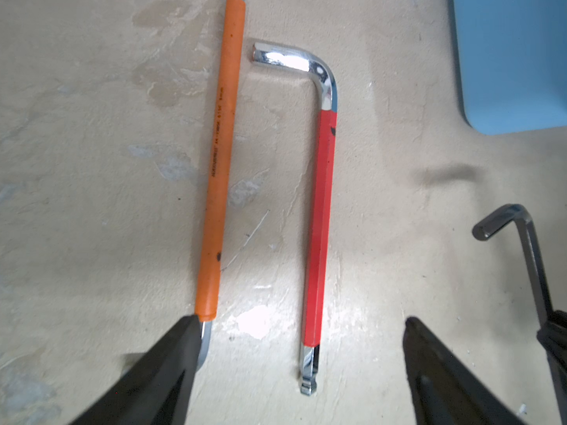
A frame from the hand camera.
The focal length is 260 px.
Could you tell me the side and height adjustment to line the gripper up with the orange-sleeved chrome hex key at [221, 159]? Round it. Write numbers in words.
Four centimetres left, then four centimetres up
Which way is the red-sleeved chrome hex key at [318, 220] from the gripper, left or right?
Right
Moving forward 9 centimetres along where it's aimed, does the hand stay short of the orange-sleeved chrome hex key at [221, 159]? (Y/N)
N
